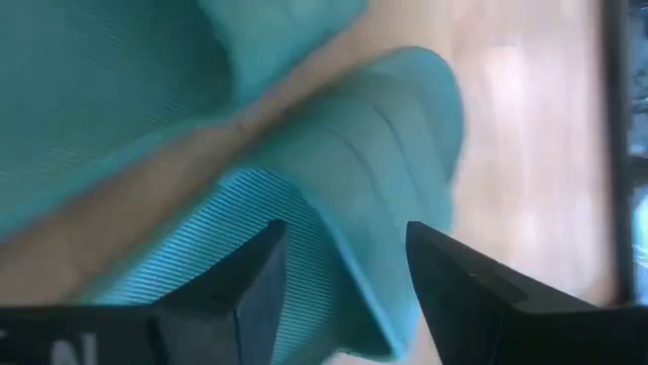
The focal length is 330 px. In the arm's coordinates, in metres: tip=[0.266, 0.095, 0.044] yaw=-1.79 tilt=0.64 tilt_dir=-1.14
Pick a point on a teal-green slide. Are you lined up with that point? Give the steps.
Teal-green slide: pixel (347, 175)
Where the gripper would land if it went straight down: (273, 217)
Gap right in the image ≈ 0.016 m
Gap up in the image ≈ 0.021 m
Image right, in the arm's axes = (cos(yaw), sin(yaw)) = (cos(-1.79), sin(-1.79)) = (-0.217, -0.976)
Image up, in the arm's axes = (-sin(yaw), cos(yaw)) = (0.976, -0.217)
Move = gap right × image right + gap up × image up = 0.016 × (-0.217, -0.976) + 0.021 × (0.976, -0.217) = (0.017, -0.020) m
Target = tip + move = (0.266, 0.095) + (0.017, -0.020) = (0.283, 0.075) m
Distance to move = √(0.017² + (-0.020)²) = 0.026 m
Lined up (within 0.02 m)? 0.026 ≥ 0.02, so no
